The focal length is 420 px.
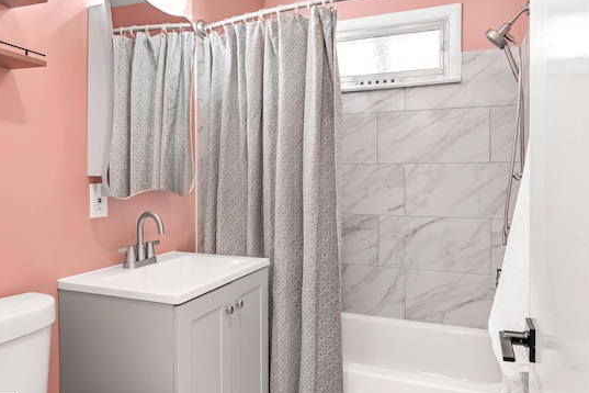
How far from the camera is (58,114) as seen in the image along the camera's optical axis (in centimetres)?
152

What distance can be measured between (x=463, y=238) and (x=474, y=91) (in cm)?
90

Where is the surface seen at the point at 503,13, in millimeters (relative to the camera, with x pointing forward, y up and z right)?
(2445, 1086, 1245)

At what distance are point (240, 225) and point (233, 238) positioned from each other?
0.26 ft

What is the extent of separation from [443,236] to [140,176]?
1816 millimetres

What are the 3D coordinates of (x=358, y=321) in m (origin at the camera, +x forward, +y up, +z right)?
(2.65, -0.79, 0.40)

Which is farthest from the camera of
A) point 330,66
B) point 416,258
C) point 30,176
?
point 416,258

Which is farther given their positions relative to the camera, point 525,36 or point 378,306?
point 378,306

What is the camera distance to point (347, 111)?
2817 millimetres

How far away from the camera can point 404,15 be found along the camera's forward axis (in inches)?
104

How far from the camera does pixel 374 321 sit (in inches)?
104

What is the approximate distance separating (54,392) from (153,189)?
0.86m

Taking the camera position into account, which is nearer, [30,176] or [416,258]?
[30,176]

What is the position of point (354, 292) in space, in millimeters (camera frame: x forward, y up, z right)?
(2824, -646, 407)

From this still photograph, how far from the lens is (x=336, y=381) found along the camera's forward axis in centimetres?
203

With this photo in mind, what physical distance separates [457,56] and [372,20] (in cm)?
61

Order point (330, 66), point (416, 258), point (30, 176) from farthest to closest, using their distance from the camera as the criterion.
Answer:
point (416, 258), point (330, 66), point (30, 176)

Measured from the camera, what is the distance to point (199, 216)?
7.66ft

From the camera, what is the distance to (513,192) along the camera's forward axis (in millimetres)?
2431

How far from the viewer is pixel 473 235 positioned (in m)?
2.54

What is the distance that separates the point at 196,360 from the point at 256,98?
1252 millimetres

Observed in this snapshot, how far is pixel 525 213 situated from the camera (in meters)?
1.43
